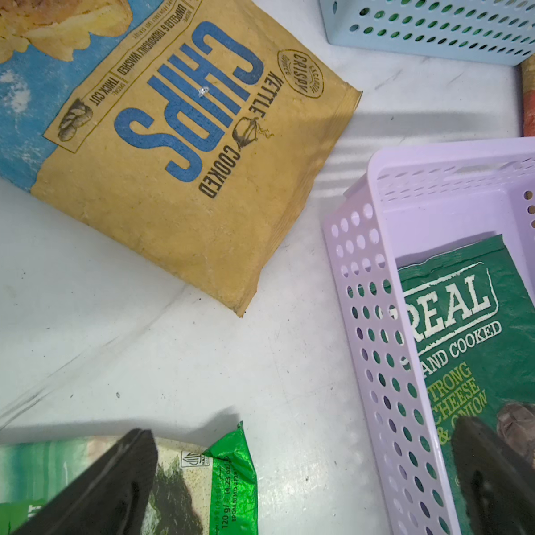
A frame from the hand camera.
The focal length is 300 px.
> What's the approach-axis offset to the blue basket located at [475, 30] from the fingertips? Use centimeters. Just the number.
28.5
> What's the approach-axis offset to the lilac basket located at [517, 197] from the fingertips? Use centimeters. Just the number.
25.0
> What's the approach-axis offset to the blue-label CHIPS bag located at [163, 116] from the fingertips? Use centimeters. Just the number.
14.8
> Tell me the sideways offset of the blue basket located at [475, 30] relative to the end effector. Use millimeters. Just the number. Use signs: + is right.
178
